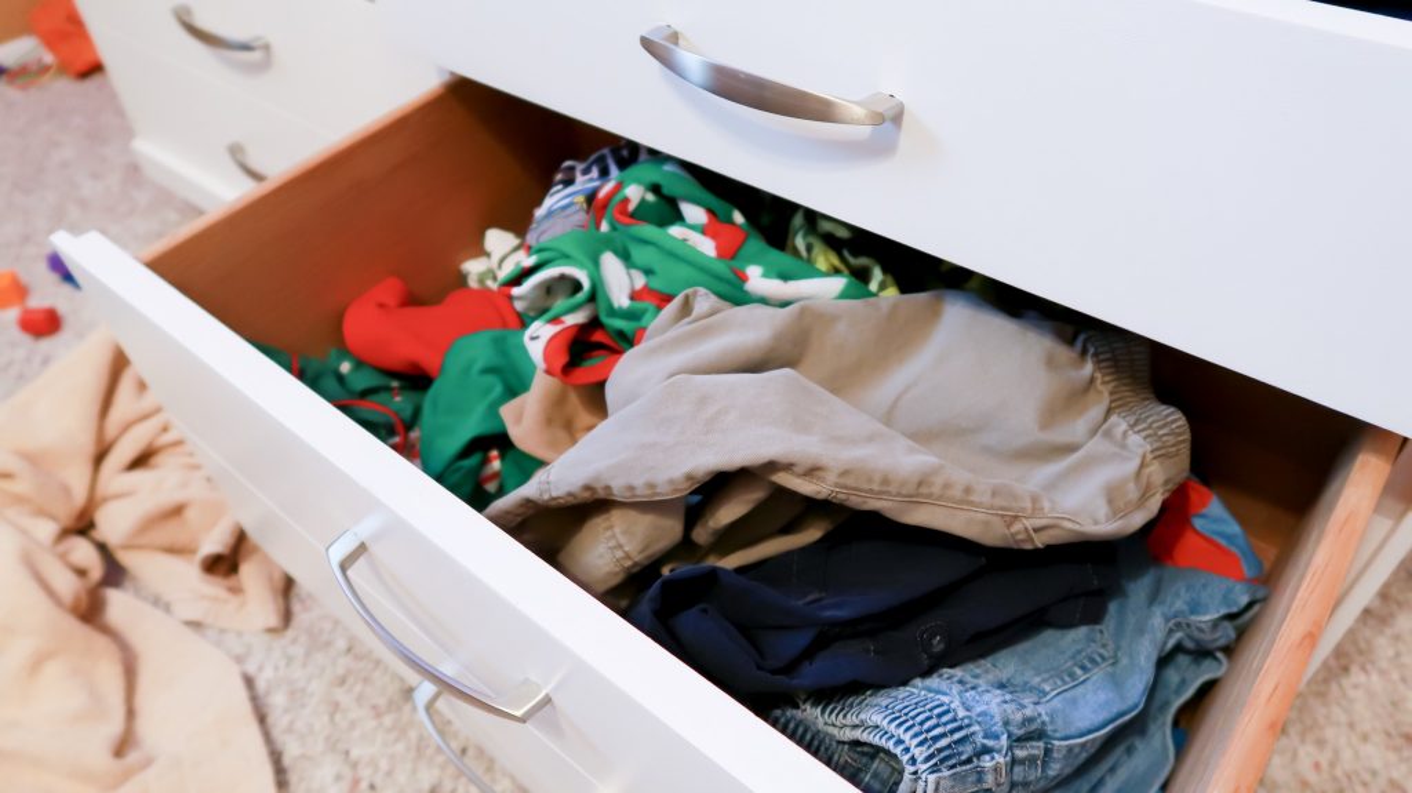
- What's the distance from my viewpoint to the red garment at (419, 324), in inches?
- 35.2 in.
